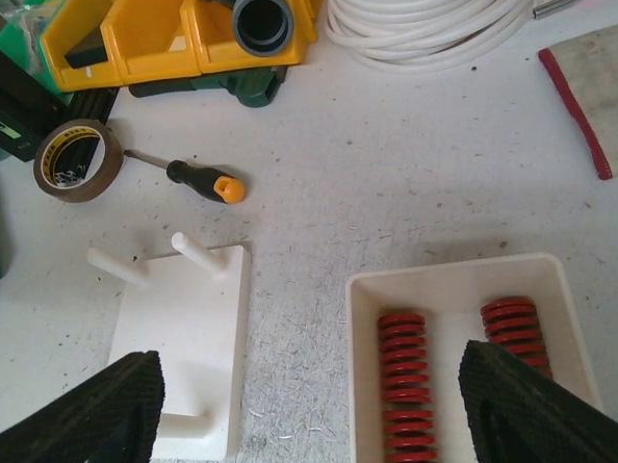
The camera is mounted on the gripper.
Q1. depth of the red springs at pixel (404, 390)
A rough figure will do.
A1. 23 centimeters

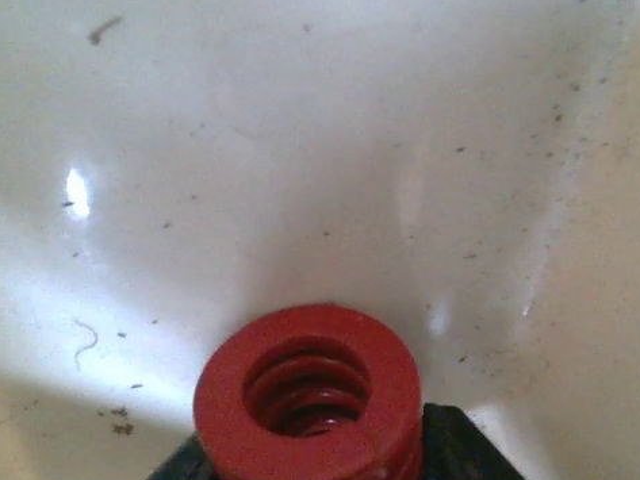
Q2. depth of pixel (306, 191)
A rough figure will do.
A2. 7 centimeters

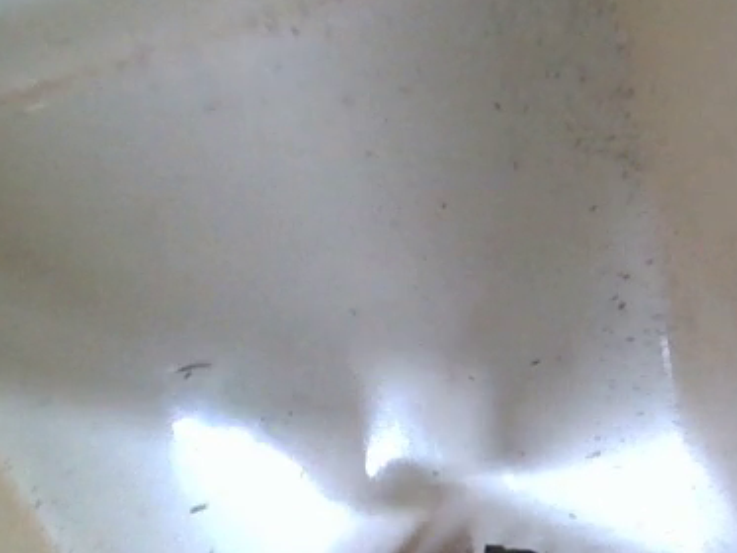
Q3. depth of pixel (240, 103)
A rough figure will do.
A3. 9 centimeters

